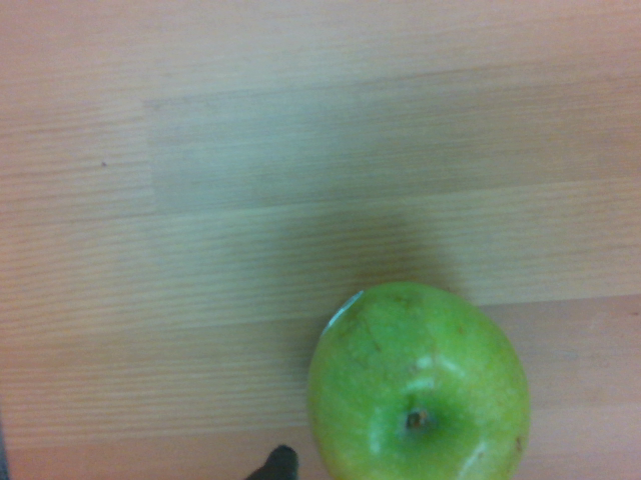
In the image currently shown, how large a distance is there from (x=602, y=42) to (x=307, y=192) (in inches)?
3.90

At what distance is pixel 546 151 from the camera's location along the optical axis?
0.187m

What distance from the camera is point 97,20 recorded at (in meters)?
0.184

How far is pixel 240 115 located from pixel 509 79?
0.082m

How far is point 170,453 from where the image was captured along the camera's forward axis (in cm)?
20.3

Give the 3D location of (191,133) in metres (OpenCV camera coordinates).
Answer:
(-0.040, -0.033, 0.188)

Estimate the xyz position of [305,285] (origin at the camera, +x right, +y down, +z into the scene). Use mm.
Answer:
(-5, 14, 195)

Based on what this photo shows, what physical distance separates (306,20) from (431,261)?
0.273 ft

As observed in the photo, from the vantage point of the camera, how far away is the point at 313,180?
0.190m

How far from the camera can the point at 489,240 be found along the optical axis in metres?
0.191

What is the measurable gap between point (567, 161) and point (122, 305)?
0.482 ft

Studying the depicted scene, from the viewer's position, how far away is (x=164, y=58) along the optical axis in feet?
0.604

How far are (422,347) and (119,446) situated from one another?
0.113m

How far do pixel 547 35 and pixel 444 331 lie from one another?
0.315ft

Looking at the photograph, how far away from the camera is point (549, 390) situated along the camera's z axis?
0.198 meters

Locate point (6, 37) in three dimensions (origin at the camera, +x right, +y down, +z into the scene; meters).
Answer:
(-0.094, -0.062, 0.184)

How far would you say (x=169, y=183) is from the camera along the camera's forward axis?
0.191 meters

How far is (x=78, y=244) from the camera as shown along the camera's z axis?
19.3 cm
